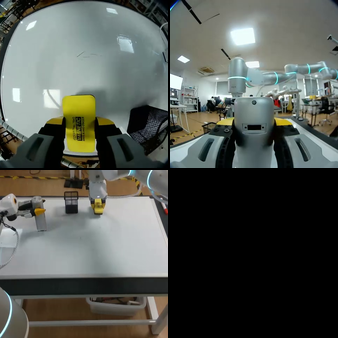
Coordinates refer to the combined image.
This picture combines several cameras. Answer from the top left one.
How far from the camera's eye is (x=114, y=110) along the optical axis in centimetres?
14.5

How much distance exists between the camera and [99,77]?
0.150 metres

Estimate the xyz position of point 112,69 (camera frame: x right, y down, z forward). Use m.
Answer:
(0.061, -0.031, 0.150)

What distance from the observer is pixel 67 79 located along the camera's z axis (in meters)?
0.151

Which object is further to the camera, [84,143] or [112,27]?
[112,27]

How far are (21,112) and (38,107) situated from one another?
8.0 cm

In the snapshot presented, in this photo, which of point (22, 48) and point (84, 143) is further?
point (22, 48)

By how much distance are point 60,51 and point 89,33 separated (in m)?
0.086

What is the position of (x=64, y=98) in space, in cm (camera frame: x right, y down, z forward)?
(-2.8, 2.0, 10.2)

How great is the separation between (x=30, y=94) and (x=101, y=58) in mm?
192

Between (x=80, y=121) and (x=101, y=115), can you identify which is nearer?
(x=80, y=121)

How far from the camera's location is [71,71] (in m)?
0.151

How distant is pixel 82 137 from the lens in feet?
0.288

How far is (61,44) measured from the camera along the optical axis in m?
0.156

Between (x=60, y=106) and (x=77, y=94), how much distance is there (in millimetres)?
46

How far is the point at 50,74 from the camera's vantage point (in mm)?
152

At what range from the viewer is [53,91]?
0.150m
